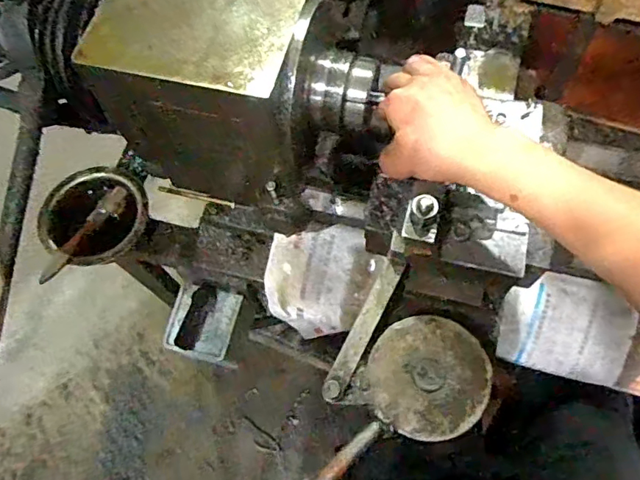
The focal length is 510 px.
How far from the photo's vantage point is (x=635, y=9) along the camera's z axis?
0.527 meters

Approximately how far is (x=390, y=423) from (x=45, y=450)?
125.3 centimetres

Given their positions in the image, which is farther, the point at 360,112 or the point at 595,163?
the point at 595,163

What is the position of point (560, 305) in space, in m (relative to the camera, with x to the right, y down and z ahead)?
(0.274, 0.074, 0.576)

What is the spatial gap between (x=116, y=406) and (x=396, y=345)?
114.9cm

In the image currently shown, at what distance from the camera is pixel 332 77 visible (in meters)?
0.445

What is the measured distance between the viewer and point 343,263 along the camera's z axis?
62.7 centimetres

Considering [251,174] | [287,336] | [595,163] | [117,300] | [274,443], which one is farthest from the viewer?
[117,300]

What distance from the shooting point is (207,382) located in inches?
51.89

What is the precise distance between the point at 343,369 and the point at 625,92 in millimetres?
509

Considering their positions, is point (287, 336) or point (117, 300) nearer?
point (287, 336)

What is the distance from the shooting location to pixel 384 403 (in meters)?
0.418

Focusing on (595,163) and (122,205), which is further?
(122,205)

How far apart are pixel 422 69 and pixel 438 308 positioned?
0.211 metres

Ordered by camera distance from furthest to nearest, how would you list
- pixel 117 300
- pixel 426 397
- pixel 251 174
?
pixel 117 300 → pixel 251 174 → pixel 426 397

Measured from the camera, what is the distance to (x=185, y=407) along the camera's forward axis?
4.317ft

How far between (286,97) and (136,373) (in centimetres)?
117.9

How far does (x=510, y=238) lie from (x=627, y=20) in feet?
1.024

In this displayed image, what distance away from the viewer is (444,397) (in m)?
0.417

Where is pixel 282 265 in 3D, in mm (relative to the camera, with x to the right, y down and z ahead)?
(-49, 33, 651)

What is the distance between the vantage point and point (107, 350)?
1411 mm

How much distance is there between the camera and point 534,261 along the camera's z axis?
0.486 metres

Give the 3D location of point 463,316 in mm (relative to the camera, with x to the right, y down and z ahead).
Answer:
(133, 71, 469)
